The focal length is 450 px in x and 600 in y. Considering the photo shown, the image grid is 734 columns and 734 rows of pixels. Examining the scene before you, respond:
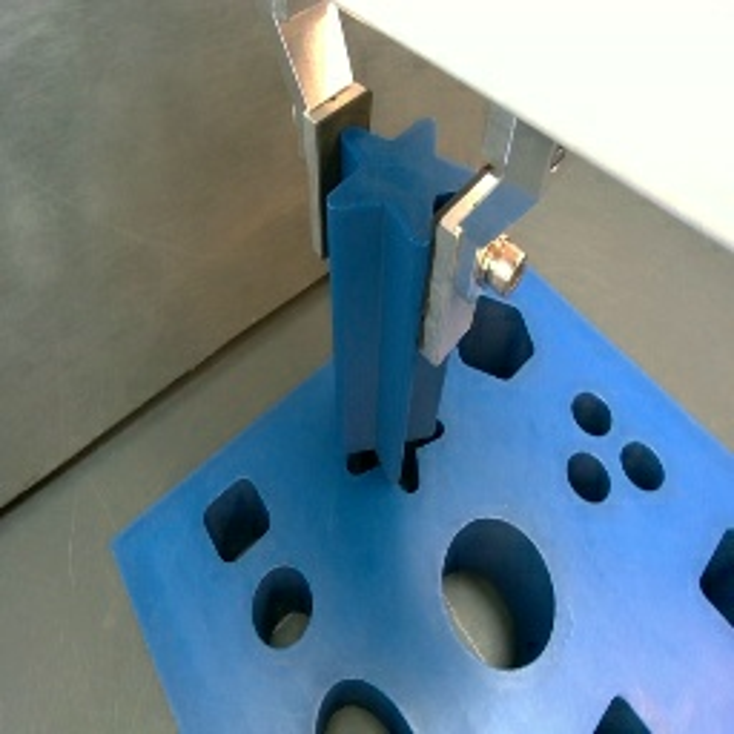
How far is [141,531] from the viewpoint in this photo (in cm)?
17.8

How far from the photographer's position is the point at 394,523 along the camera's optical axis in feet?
0.596

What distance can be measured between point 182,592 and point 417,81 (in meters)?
0.286

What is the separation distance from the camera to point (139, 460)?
0.814ft

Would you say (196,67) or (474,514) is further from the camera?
(196,67)

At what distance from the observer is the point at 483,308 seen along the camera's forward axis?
0.245 meters

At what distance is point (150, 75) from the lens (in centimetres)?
24.3

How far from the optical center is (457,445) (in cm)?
19.8

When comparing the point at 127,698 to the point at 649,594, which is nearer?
the point at 649,594

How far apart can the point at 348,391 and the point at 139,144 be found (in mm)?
174

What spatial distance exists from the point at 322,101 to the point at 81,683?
0.209 meters

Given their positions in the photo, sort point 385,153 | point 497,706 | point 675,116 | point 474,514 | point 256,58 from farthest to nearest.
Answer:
point 256,58 > point 474,514 > point 497,706 > point 385,153 > point 675,116

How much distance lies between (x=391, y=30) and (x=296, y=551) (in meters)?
0.138

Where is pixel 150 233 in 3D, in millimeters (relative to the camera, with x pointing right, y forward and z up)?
(-116, 250, 57)

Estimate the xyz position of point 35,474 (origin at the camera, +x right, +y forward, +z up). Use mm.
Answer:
(-168, 232, -41)

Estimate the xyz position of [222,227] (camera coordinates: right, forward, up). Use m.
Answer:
(-0.082, 0.268, 0.064)

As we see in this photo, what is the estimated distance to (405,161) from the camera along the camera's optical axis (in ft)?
0.423

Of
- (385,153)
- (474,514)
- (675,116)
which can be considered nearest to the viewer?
(675,116)

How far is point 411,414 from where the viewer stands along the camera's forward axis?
0.169 meters

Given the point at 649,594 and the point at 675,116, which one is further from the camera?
the point at 649,594

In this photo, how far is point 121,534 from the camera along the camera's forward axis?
177 mm

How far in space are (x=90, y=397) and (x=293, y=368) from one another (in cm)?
11.3

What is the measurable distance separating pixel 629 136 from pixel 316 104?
0.293 feet
